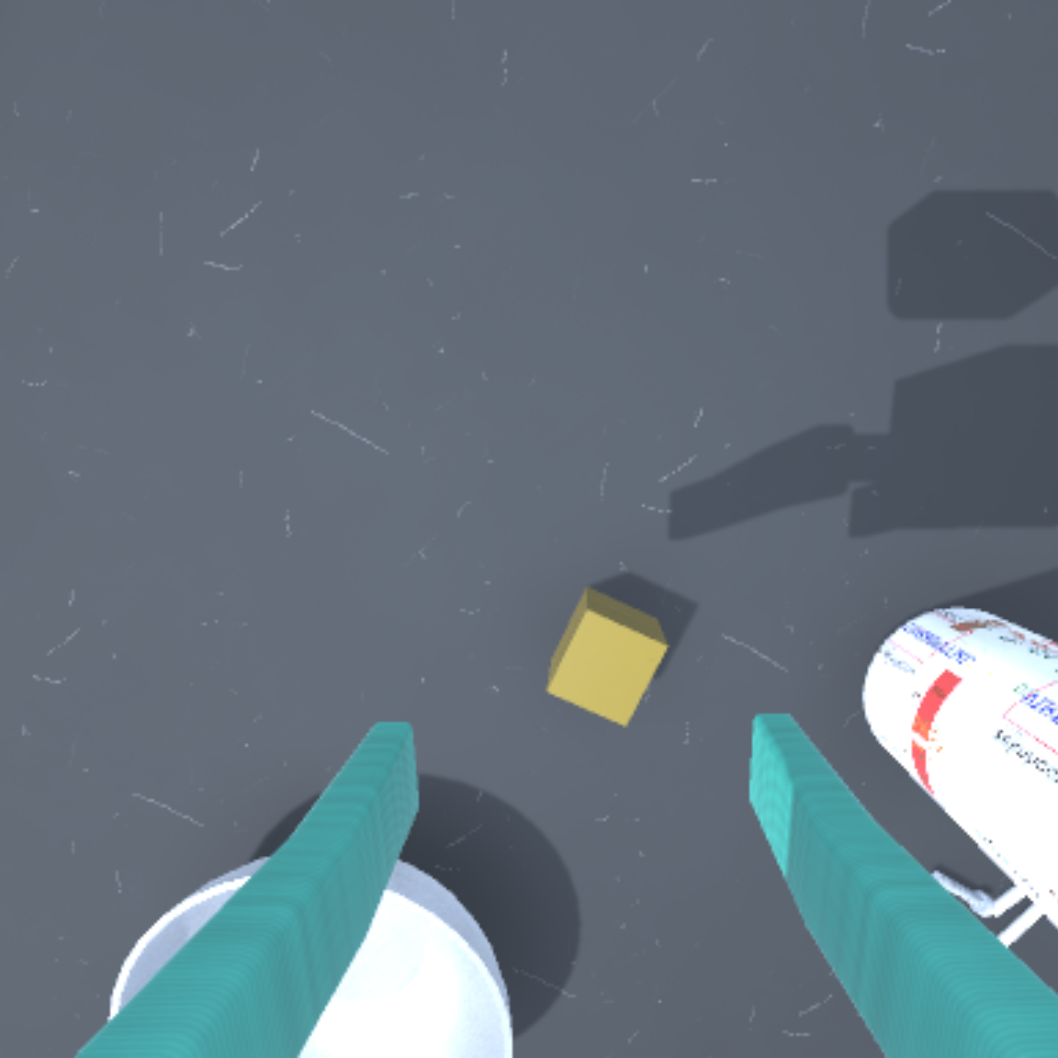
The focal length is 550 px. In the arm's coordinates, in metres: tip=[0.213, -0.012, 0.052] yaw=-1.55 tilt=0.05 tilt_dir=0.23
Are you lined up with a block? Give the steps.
Block: pixel (607, 657)
Spot straight below the gripper: (585, 582)
Gap right in the image ≈ 0.009 m
Gap up in the image ≈ -0.020 m
Image right, in the arm's axes = (cos(yaw), sin(yaw)) = (cos(-1.55), sin(-1.55)) = (0.021, -1.000)
Image up, in the arm's axes = (-sin(yaw), cos(yaw)) = (1.000, 0.021)
Move = gap right * image right + gap up * image up = 0.009 * (0.021, -1.000) + (-0.020) * (1.000, 0.021) = (-0.020, -0.009) m
Target = tip + move = (0.213, -0.012) + (-0.020, -0.009) = (0.193, -0.021) m
Distance to move = sqrt((-0.020)^2 + (-0.009)^2) = 0.022 m
Lined up (within 0.02 m)? 0.022 >= 0.02, so no
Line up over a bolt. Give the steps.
Bolt: pixel (965, 894)
Spot straight below the gripper: (585, 582)
Gap right in the image ≈ 0.173 m
Gap up in the image ≈ -0.149 m
Image right, in the arm's axes = (cos(yaw), sin(yaw)) = (cos(-1.55), sin(-1.55)) = (0.021, -1.000)
Image up, in the arm's axes = (-sin(yaw), cos(yaw)) = (1.000, 0.021)
Move = gap right * image right + gap up * image up = 0.173 * (0.021, -1.000) + (-0.149) * (1.000, 0.021) = (-0.145, -0.176) m
Target = tip + move = (0.213, -0.012) + (-0.145, -0.176) = (0.068, -0.188) m
Distance to move = sqrt((-0.145)^2 + (-0.176)^2) = 0.228 m
Lined up already (within 0.02 m)? 0.228 >= 0.02, so no
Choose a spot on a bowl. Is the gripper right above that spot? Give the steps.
Bowl: pixel (389, 979)
Spot straight below the gripper: (585, 582)
Gap right in the image ≈ -0.096 m
Gap up in the image ≈ -0.192 m
Image right, in the arm's axes = (cos(yaw), sin(yaw)) = (cos(-1.55), sin(-1.55)) = (0.021, -1.000)
Image up, in the arm's axes = (-sin(yaw), cos(yaw)) = (1.000, 0.021)
Move = gap right * image right + gap up * image up = -0.096 * (0.021, -1.000) + (-0.192) * (1.000, 0.021) = (-0.194, 0.092) m
Target = tip + move = (0.213, -0.012) + (-0.194, 0.092) = (0.019, 0.080) m
Distance to move = sqrt((-0.194)^2 + 0.092^2) = 0.215 m
Lined up (within 0.02 m)? 0.215 >= 0.02, so no
